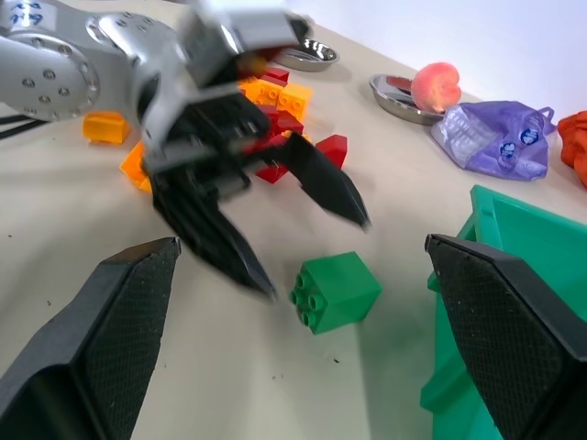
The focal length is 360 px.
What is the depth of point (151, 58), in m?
0.199
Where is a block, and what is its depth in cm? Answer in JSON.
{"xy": [335, 291], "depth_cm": 20.6}
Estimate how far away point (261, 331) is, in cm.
22.1
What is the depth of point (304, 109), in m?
0.387
